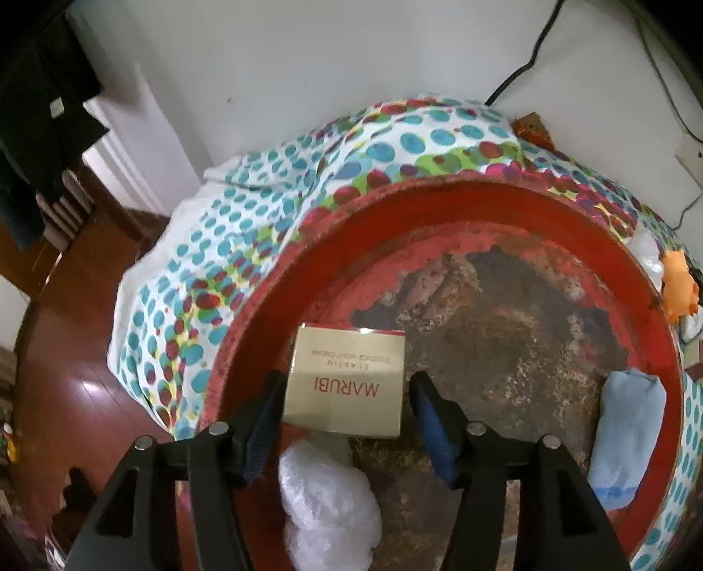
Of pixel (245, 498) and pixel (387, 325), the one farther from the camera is pixel (387, 325).
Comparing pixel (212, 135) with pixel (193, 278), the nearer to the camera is pixel (193, 278).
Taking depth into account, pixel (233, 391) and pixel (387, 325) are 9.1 centimetres apart.
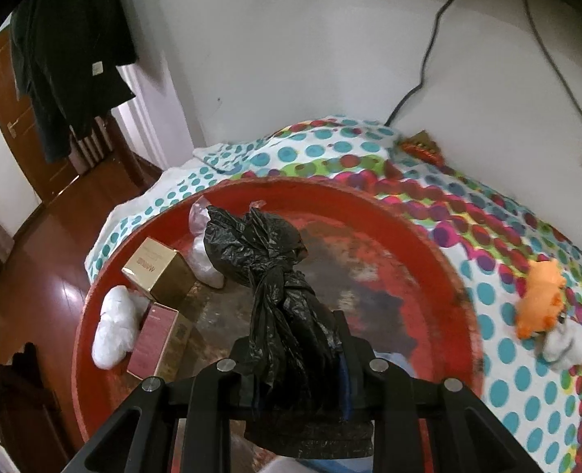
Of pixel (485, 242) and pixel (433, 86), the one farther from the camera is pixel (433, 86).
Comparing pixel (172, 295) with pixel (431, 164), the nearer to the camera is pixel (172, 295).
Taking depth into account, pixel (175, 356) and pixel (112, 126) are 95.7 centimetres apart.
